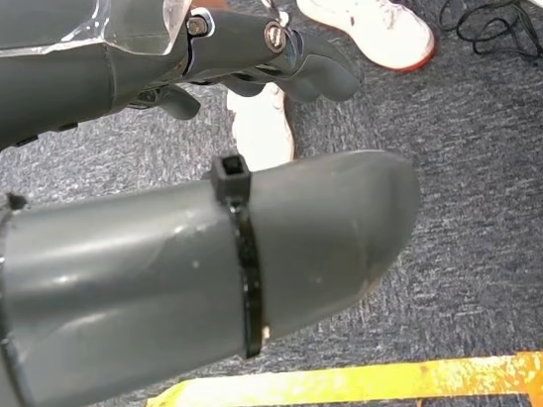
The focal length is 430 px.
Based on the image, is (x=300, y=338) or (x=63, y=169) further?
(x=63, y=169)

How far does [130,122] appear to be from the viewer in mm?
889

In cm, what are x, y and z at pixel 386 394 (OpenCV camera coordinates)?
(14.5, 24.2, 55.6)

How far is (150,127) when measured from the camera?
86.5cm

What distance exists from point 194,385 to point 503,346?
1.392ft

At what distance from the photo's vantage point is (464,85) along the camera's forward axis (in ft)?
2.157

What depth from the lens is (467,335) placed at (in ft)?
1.797

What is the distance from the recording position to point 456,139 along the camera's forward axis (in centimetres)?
63.5

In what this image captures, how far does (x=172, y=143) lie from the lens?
2.719 ft

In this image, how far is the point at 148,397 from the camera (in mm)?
664

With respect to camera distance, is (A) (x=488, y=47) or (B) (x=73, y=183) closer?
(A) (x=488, y=47)

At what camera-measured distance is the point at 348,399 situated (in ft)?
1.865

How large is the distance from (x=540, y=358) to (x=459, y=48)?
456mm

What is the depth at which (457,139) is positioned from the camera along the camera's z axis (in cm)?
63.4

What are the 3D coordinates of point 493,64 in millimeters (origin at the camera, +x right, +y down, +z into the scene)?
(331, -208, 651)

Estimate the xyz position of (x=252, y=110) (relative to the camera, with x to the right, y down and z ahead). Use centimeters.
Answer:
(-3.4, -15.7, 71.8)

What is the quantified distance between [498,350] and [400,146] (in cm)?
30.5

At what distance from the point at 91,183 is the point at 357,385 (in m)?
0.635

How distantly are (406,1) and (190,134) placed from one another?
0.454 meters

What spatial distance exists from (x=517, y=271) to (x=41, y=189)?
900mm
